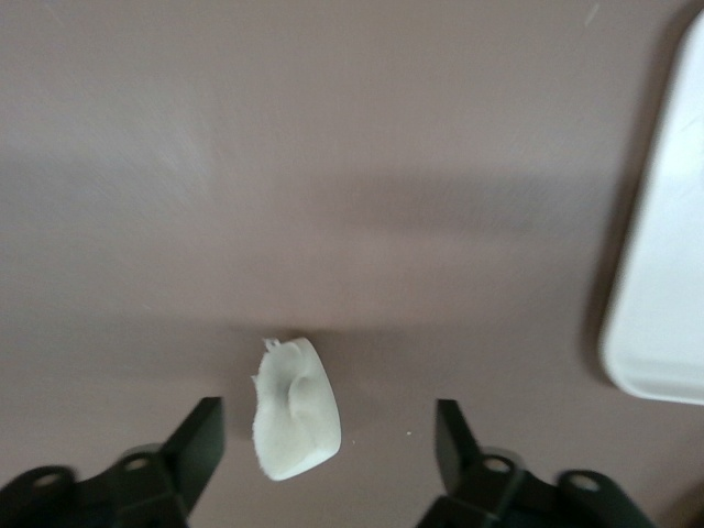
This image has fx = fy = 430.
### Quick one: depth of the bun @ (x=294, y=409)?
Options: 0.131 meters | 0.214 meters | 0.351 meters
0.214 meters

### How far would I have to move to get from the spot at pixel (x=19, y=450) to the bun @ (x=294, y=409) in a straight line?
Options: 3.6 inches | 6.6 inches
6.6 inches

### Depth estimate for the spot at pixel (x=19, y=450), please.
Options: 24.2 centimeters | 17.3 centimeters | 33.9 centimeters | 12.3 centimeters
24.2 centimeters

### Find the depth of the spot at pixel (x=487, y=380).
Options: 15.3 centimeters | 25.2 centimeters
25.2 centimeters

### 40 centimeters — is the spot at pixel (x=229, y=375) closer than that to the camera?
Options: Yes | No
Yes

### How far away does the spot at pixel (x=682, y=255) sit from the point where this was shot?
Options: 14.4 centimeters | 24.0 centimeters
24.0 centimeters

